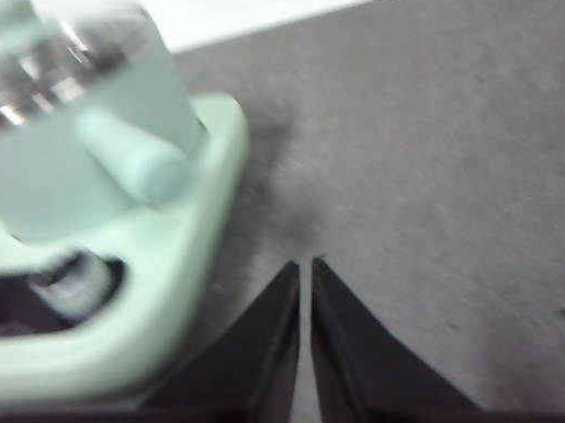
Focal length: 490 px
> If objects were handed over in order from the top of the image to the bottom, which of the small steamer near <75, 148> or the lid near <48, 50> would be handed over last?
the small steamer
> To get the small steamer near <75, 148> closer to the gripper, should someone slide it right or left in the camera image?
right
